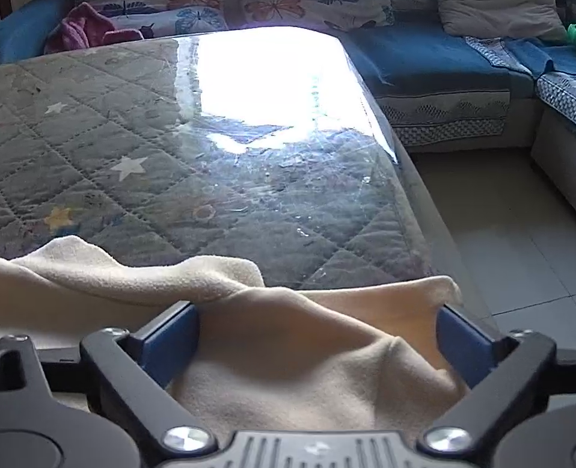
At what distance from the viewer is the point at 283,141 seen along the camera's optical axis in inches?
11.39

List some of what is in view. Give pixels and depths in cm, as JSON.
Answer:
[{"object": "blue corner sofa", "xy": [466, 73], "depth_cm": 124.2}]

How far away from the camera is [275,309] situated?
0.439ft

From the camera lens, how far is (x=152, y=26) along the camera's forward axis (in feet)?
4.481

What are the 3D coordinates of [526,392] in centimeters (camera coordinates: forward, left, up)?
(6.7, -4.1, -2.9)

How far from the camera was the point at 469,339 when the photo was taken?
107mm

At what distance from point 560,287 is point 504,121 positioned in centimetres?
60.3

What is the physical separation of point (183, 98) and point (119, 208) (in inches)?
5.49

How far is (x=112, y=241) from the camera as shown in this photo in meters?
0.220

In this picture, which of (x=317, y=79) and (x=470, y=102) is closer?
(x=317, y=79)

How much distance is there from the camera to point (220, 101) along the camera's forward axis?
0.338 metres

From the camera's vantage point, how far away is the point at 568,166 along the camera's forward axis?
47.32 inches

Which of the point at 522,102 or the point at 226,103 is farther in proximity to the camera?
the point at 522,102

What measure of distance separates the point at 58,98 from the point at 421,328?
1.219 feet

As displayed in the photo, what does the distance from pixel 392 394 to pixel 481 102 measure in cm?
137.9

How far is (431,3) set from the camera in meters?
1.651

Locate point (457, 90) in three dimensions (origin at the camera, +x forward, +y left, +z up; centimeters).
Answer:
(126.0, -52.0, 43.9)

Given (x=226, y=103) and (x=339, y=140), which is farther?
(x=226, y=103)
